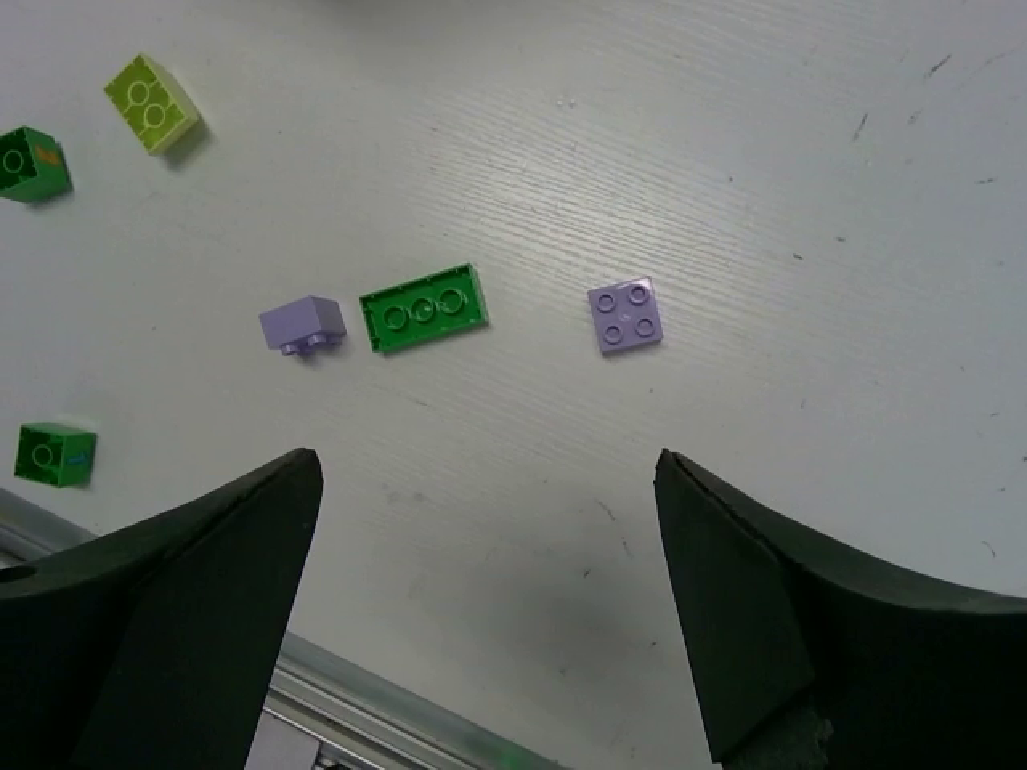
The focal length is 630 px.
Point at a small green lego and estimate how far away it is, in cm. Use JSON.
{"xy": [426, 308], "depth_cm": 33.7}
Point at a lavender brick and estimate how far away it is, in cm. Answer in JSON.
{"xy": [626, 316], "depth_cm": 30.8}
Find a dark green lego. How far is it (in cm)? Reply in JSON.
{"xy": [55, 453], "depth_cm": 36.6}
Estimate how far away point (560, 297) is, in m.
0.331
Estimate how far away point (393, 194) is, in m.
0.344
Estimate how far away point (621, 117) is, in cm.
32.3
